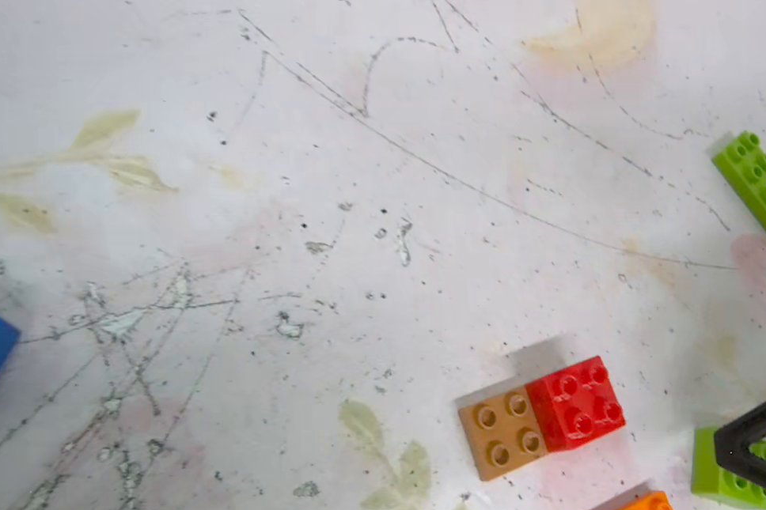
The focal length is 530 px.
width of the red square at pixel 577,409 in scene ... 4 cm.
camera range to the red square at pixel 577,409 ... 23 cm.
